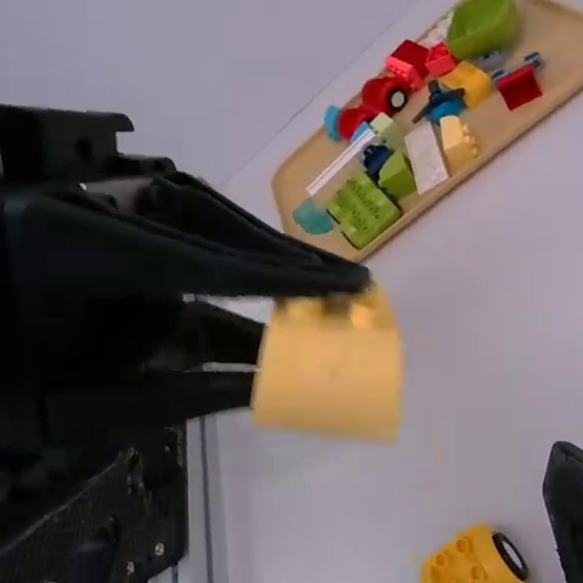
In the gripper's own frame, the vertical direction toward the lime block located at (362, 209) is down.
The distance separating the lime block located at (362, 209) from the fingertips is 0.420 meters.
